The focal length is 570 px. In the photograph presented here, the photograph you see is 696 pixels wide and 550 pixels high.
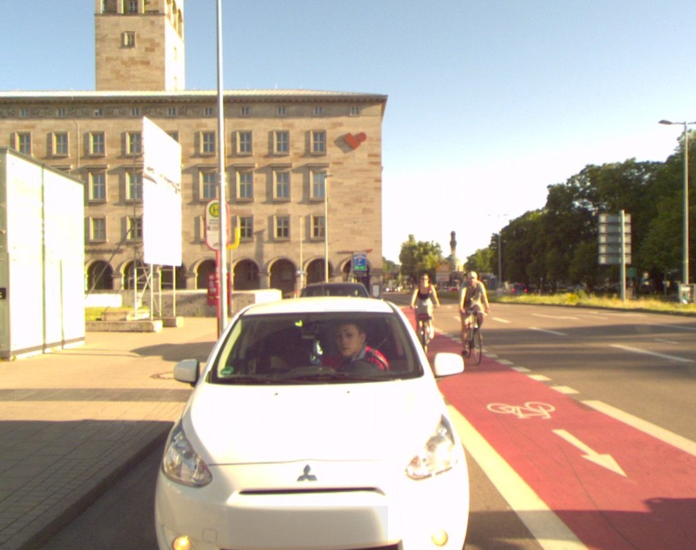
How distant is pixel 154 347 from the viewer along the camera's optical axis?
1519 centimetres

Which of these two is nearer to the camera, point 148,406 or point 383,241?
point 148,406

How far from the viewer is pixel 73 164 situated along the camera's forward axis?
184 ft

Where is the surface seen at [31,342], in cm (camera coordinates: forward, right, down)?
(1218, -671, 144)

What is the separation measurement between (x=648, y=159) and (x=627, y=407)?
78.3 metres

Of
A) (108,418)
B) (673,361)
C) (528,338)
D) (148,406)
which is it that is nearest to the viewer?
(108,418)

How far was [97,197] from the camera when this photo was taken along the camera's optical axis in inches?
2353

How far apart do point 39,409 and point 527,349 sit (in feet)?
34.6

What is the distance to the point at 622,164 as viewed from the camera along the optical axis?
73.2 m

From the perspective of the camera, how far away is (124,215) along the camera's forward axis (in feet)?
184

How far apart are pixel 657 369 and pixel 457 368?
358 cm

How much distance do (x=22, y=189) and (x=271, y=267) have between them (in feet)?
145

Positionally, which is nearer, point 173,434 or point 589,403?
point 173,434

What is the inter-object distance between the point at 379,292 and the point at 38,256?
44242 millimetres

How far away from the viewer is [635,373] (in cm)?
994

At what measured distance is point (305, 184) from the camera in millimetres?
56279

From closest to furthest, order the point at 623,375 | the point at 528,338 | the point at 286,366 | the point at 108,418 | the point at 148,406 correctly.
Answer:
the point at 286,366 < the point at 108,418 < the point at 148,406 < the point at 623,375 < the point at 528,338

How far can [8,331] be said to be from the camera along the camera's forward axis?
449 inches

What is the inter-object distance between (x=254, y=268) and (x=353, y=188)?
43.9 ft

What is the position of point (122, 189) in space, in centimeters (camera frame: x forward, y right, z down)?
(5615, -2190, -818)

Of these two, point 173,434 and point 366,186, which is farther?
point 366,186

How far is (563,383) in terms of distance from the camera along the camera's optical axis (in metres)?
9.16

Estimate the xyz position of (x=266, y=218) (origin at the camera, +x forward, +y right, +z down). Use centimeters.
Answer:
(5620, -795, -540)
